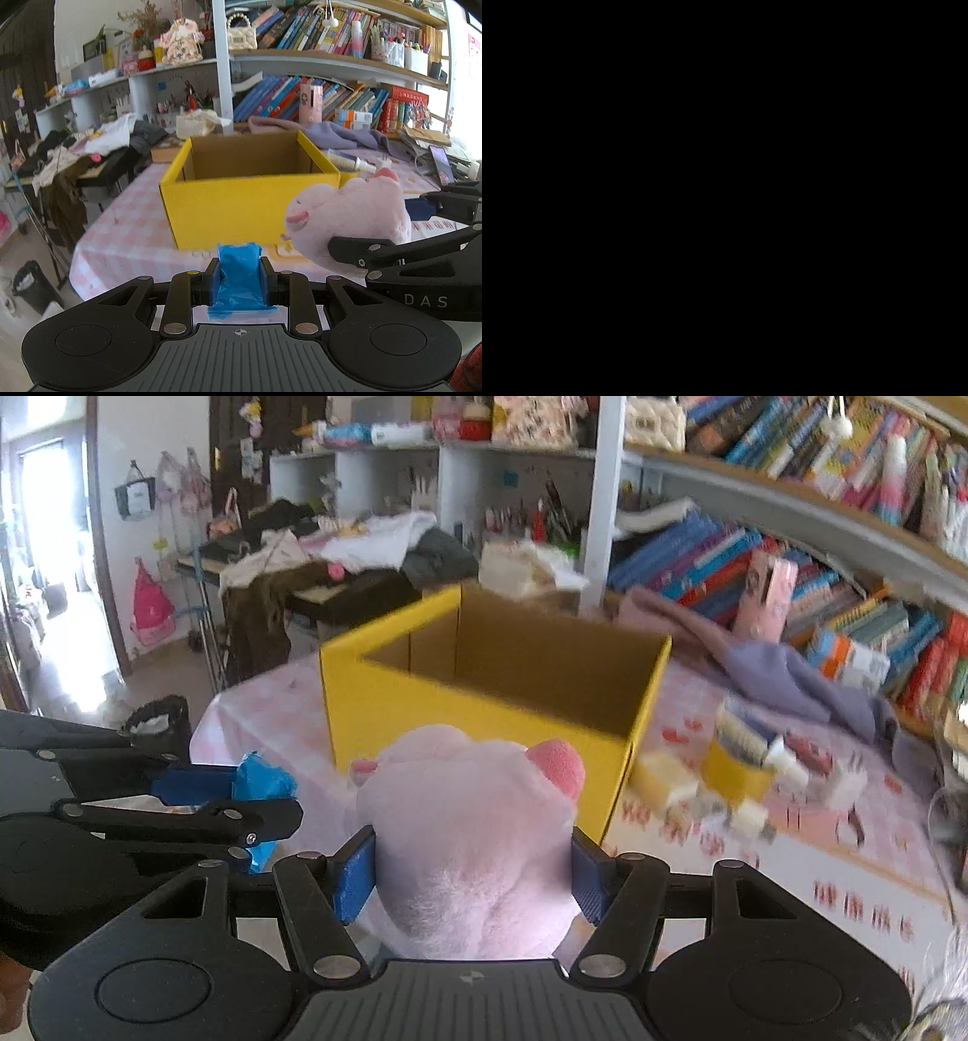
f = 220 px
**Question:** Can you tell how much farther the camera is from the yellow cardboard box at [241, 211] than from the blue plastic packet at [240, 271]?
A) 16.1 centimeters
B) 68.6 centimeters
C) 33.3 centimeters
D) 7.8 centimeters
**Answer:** A

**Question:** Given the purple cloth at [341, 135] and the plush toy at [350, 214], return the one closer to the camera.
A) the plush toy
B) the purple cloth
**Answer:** A

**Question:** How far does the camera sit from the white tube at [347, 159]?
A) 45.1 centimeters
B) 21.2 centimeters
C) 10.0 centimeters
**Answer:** A

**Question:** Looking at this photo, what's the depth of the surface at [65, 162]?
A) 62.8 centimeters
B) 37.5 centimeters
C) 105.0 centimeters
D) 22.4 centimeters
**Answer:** A

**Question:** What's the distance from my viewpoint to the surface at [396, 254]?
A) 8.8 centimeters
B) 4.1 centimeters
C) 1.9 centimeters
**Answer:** A

